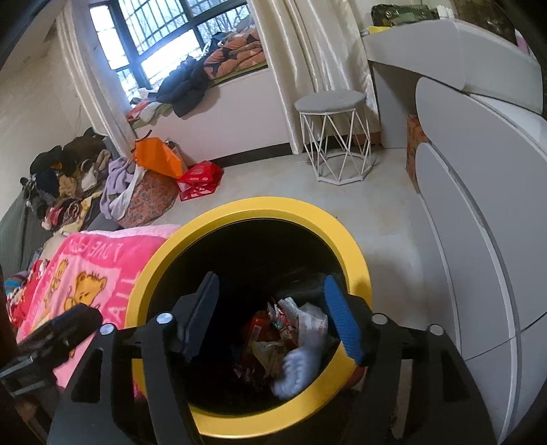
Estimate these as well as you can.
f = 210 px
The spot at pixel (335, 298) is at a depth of 9.8 cm.
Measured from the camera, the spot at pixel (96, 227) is 125.3 cm away.
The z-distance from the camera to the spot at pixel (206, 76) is 104.9 cm.
